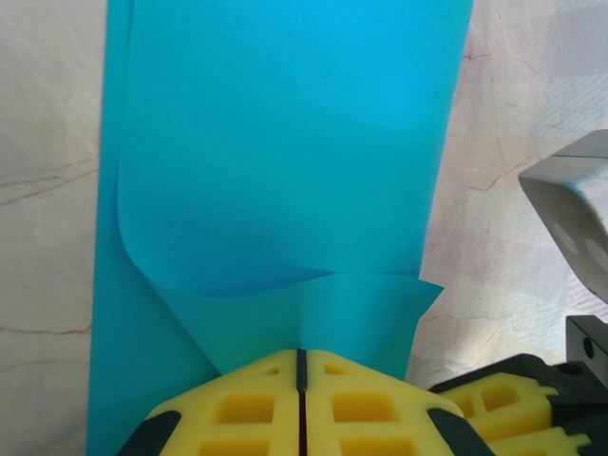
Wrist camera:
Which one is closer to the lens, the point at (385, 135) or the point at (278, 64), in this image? the point at (278, 64)
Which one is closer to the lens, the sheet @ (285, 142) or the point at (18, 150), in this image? the point at (18, 150)
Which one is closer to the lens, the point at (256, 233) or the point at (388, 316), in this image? the point at (256, 233)
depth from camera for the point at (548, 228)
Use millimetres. 110 mm
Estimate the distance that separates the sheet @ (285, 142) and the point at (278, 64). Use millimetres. 15 mm
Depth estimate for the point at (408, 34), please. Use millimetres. 96 mm
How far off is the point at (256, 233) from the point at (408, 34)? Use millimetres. 66 mm
